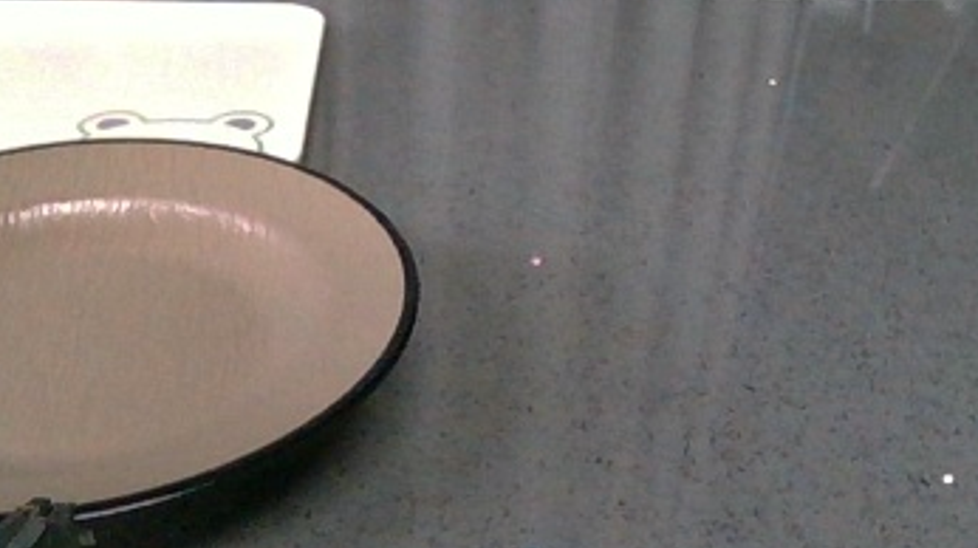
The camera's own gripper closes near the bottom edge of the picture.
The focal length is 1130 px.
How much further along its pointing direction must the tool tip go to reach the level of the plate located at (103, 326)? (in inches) 10.5 in
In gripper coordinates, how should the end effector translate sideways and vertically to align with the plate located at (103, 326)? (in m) 0.124 m left, 0.147 m down
